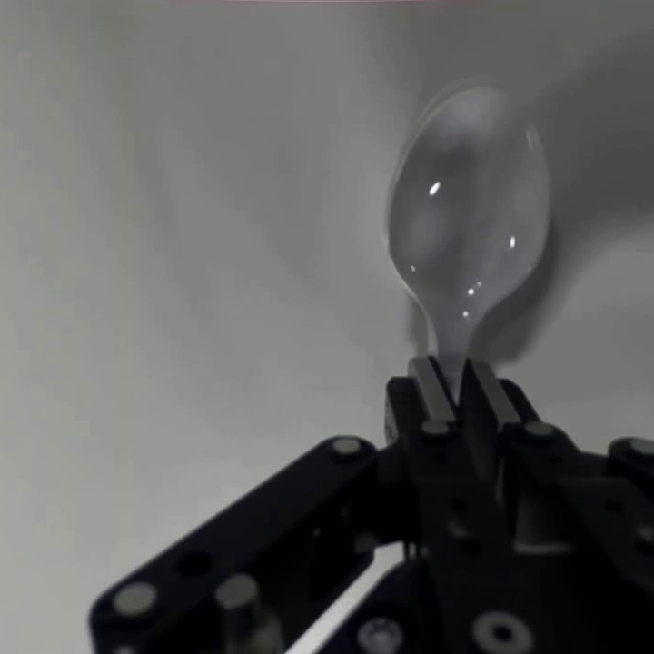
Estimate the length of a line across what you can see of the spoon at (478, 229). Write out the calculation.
Physical size ~ 4.0 cm
Edge pixels: (388, 232), (550, 228)
Apparent size = sqrt((550 - 388)**2 + (232 - 228)**2) = 162 px
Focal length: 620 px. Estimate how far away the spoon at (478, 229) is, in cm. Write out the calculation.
Distance = focal length * physical size / apparent size = 620 * 4.0 / 162 = 15.3 cm
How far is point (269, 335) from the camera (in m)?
0.177
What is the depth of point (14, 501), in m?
0.211
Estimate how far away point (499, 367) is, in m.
0.171
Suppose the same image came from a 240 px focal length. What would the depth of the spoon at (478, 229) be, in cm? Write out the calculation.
Distance = focal length * physical size / apparent size = 240 * 4.0 / 162 = 5.9 cm
